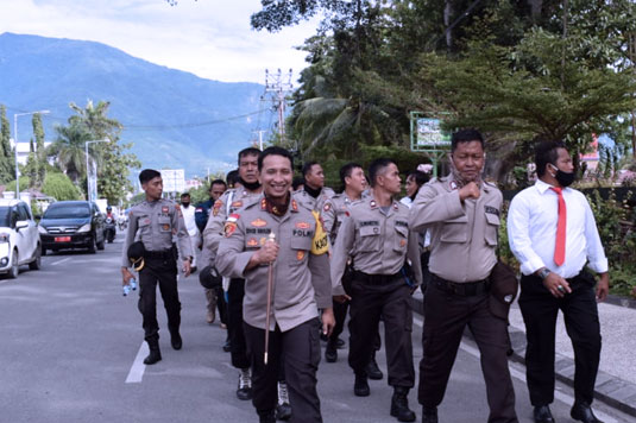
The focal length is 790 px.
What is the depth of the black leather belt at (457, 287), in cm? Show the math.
Opposite edges: (427, 282), (488, 290)
Physical size: about 36.7 cm
Apparent size = sqrt((488 - 427)^2 + (290 - 282)^2) = 62 px
Depth = focal length * physical size / apparent size = 790 * 36.7 / 62 = 467.6 cm
